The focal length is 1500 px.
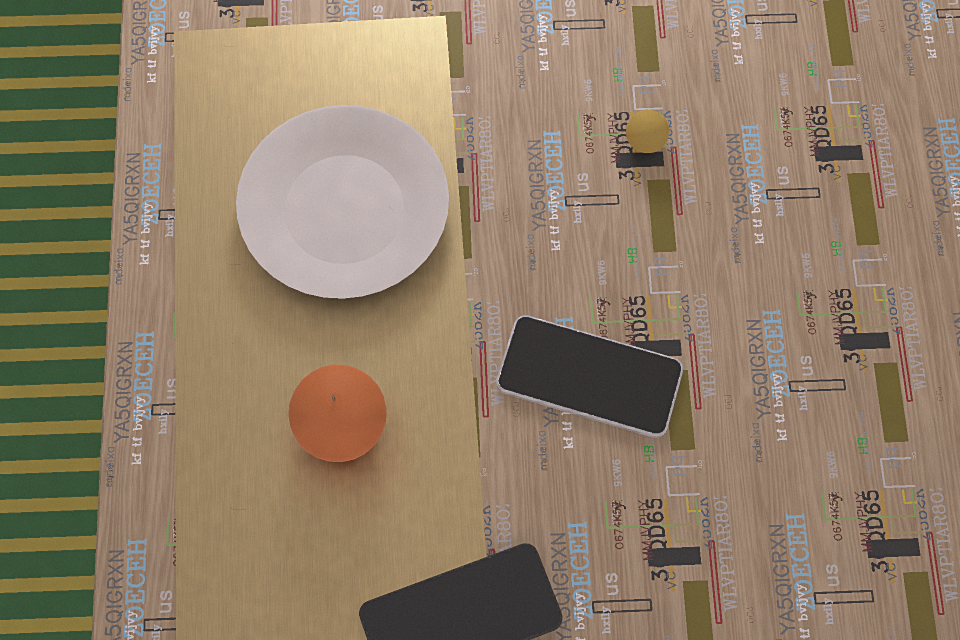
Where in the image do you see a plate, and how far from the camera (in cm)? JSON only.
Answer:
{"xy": [342, 201], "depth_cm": 137.2}

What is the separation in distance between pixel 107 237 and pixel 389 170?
102.6cm

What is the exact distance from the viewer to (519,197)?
1.382m

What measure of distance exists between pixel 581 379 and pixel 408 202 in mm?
229

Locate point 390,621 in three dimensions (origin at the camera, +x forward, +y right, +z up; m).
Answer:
(1.236, -0.074, -0.248)

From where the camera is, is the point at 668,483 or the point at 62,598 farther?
the point at 62,598

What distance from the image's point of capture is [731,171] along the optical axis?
4.571 ft

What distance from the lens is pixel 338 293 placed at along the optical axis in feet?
4.332

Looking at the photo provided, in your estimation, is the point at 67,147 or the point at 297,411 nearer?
the point at 297,411

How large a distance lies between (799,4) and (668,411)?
43.9cm

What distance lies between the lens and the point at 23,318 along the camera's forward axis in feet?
7.351

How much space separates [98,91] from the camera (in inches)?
93.50

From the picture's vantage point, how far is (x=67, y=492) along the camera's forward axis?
7.050 feet

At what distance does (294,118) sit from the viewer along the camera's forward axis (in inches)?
54.28

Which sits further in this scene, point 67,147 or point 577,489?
point 67,147

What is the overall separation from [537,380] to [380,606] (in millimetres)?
237

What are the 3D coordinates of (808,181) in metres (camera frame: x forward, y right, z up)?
(1.390, 0.304, 0.128)

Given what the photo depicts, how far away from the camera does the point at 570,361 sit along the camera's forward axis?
1318mm
